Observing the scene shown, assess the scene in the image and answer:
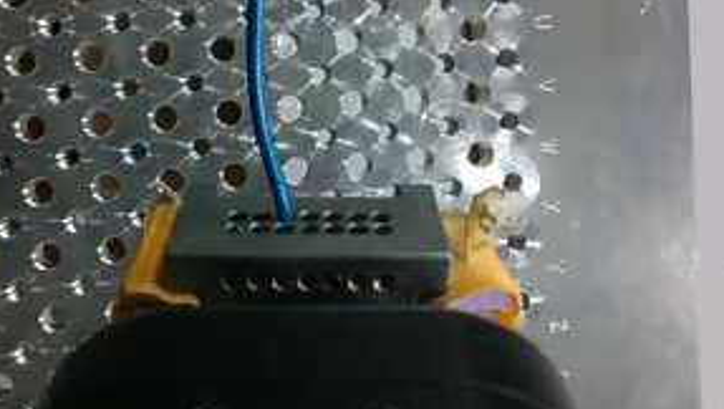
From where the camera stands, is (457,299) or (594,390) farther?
(594,390)

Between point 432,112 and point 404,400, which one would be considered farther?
point 432,112

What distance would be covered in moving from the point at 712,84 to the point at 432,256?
0.619 ft

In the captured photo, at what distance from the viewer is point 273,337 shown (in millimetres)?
82

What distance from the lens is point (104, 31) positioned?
225 millimetres

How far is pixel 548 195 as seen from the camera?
0.837 ft

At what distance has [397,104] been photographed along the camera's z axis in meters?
0.243

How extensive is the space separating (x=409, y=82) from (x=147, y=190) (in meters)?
0.090

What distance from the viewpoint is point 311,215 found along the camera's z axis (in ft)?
0.391

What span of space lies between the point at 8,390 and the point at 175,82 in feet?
0.363

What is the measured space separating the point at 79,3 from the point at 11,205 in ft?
0.215

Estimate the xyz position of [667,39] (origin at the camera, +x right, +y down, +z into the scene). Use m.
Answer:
(0.100, -0.054, 0.255)

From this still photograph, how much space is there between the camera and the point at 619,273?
10.34 inches

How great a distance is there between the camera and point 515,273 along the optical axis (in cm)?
25.7

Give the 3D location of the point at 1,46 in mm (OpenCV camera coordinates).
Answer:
(-109, -48, 220)

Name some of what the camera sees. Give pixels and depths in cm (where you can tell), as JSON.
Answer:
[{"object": "connector", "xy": [301, 246], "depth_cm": 11.1}, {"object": "cable", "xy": [261, 64]}]

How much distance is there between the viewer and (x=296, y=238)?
11.3 cm

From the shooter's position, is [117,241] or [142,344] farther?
[117,241]
